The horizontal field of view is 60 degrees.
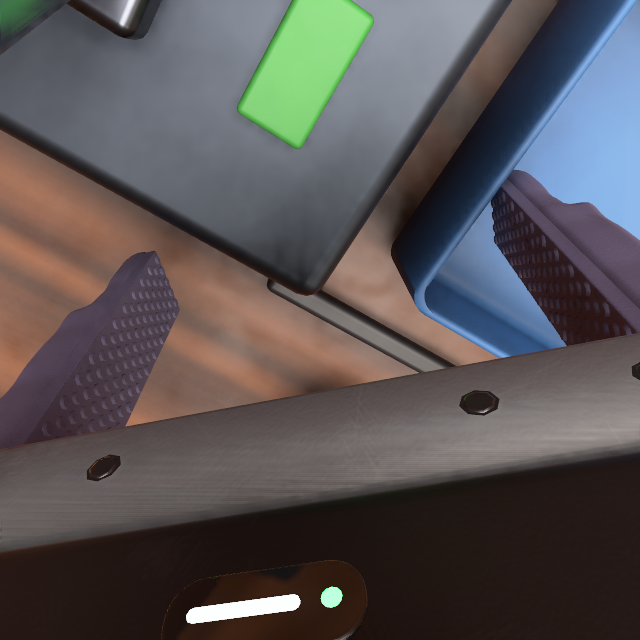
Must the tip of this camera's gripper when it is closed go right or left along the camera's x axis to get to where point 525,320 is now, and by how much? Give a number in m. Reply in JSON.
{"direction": "right", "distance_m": 0.084}

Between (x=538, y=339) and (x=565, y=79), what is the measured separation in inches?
4.47

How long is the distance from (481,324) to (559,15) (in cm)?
10.1

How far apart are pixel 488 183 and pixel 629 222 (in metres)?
0.09

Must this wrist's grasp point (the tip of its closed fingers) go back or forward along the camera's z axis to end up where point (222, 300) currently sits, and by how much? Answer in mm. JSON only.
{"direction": "forward", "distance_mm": 38}

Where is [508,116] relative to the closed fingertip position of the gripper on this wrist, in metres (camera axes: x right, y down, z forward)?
(0.057, -0.038, -0.015)

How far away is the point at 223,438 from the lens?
74 mm

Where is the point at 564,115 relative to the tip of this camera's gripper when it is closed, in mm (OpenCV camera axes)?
(85, -48, 10)

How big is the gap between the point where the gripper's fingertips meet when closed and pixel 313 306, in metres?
0.04

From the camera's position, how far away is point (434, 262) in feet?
0.55

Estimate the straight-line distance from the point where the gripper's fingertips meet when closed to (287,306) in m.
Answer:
0.05

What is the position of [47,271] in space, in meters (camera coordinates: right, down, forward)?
(-0.106, -0.019, 0.213)

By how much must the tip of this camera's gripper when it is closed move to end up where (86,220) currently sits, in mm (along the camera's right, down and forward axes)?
(-89, -13, 22)

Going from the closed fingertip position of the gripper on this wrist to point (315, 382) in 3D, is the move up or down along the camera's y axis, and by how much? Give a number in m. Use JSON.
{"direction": "down", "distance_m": 0.052}

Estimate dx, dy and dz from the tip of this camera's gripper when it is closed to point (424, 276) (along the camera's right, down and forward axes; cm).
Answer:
(3.0, 1.1, -1.6)

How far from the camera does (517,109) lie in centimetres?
16.6

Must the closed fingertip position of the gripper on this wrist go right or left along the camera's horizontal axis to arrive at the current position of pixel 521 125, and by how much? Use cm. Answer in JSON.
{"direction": "right", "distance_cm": 5.6}

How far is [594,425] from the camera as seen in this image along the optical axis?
2.39 inches

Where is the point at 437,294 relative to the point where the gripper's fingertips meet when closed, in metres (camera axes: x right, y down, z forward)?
(0.040, 0.015, 0.012)

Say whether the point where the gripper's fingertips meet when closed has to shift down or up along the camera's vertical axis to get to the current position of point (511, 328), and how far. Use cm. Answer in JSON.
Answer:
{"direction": "down", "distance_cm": 2.8}
